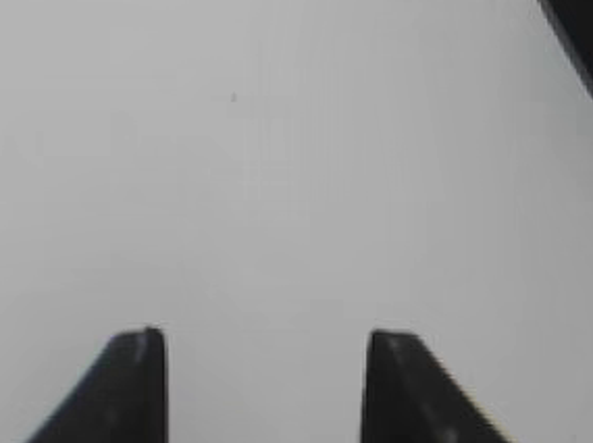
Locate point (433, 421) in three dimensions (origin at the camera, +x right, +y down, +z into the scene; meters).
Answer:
(0.013, 0.018, 0.097)

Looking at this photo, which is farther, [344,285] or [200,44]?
[200,44]

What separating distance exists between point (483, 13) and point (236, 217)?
176 millimetres

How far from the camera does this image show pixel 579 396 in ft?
1.257

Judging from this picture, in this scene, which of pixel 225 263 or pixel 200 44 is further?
pixel 200 44

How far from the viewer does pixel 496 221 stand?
42.8 centimetres

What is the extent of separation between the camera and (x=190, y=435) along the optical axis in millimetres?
366

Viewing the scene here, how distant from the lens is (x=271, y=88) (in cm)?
46.8

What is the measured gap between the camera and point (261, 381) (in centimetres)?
37.9

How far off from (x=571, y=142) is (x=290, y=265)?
14.1 cm

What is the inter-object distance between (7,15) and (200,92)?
0.358 ft

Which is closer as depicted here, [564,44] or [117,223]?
[117,223]

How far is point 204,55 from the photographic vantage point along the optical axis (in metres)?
0.478

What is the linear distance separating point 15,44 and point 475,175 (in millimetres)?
223

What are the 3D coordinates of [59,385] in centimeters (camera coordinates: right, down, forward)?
(-8.6, 5.9, 37.4)

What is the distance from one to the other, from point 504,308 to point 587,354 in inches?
1.32

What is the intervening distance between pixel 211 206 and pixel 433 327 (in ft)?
0.338

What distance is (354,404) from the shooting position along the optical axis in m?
0.376

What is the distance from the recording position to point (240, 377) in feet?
1.246

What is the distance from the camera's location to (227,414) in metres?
0.371

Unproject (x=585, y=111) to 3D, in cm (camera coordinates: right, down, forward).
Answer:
(13.0, -5.0, 46.8)
